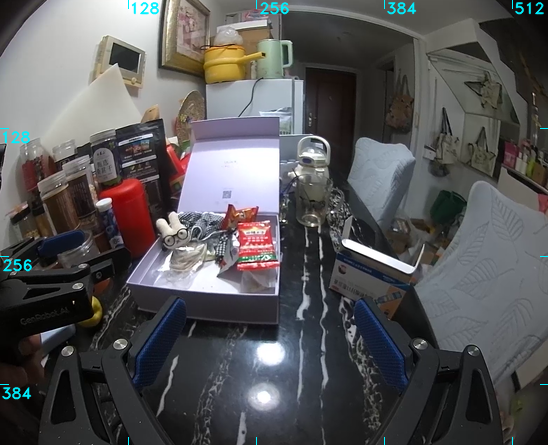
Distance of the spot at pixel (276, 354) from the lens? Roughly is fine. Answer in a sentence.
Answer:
The estimated depth of the spot at pixel (276, 354) from the camera is 0.2m.
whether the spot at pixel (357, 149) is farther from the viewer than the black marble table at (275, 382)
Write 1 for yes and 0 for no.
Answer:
1
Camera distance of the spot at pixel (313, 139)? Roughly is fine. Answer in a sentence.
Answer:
The distance from the camera to the spot at pixel (313, 139) is 0.6m.
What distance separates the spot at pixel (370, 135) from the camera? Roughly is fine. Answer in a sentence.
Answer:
The z-distance from the camera to the spot at pixel (370, 135) is 3.1m.
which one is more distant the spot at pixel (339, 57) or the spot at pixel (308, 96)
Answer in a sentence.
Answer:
Seen from the camera, of the spot at pixel (339, 57) and the spot at pixel (308, 96) the further one is the spot at pixel (308, 96).
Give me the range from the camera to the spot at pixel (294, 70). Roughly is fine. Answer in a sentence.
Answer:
Seen from the camera, the spot at pixel (294, 70) lies at a depth of 3.1m.
